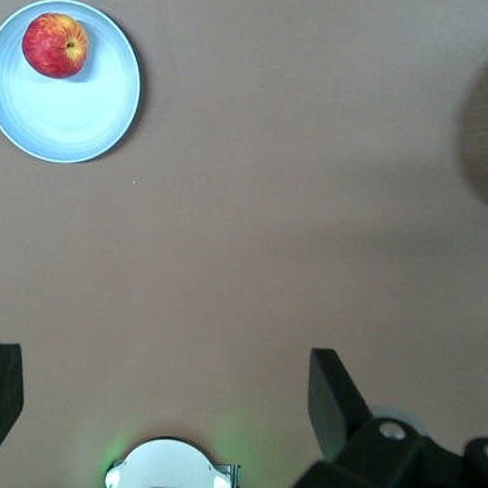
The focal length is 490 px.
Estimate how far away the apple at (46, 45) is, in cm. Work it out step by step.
Actual size: about 7.4 cm
Edges: (22, 45), (87, 45)
Apparent size = 87 - 22 = 65 px
Depth = focal length * actual size / apparent size = 490 * 7.4 / 65 = 55.8 cm
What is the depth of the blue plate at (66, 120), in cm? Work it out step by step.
Actual size: about 19.7 cm
Edges: (61, 0), (61, 161)
Apparent size = 161 - 0 = 161 px
Depth = focal length * actual size / apparent size = 490 * 19.7 / 161 = 60.0 cm
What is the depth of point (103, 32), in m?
0.60
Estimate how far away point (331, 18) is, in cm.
59.0
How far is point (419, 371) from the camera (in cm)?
66.8
